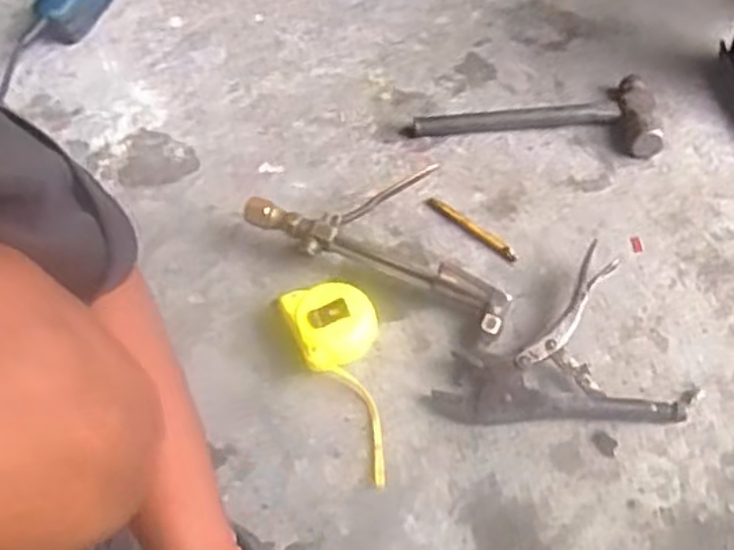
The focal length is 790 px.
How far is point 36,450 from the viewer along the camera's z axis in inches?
8.15

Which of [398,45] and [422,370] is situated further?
[398,45]

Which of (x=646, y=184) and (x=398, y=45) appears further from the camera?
(x=398, y=45)

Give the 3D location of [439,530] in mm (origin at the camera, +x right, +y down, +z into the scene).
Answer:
(61, 208, 625)

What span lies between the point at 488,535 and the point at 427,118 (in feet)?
1.52

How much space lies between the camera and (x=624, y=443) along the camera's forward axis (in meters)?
0.65

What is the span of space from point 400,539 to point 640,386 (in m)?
0.26

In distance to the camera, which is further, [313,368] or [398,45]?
[398,45]

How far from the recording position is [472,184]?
832 millimetres

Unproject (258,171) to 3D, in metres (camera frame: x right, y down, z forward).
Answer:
(-0.109, -0.106, 0.865)

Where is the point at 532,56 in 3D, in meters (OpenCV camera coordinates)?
(0.201, -0.257, 0.953)

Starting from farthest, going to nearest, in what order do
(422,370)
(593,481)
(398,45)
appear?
(398,45), (422,370), (593,481)

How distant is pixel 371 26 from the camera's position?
0.99 m

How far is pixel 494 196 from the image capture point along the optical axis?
82.3cm

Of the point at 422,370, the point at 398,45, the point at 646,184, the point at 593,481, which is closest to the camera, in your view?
the point at 593,481

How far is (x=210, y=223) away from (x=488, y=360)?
0.32m

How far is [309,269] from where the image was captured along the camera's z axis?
0.78 meters

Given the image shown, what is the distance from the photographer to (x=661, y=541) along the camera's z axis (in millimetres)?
603

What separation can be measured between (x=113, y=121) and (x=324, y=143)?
0.23 m

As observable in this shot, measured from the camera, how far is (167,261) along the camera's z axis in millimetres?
794

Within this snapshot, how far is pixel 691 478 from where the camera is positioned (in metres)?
0.63

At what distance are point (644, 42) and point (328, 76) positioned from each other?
37.1cm

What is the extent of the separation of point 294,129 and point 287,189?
8.3 cm
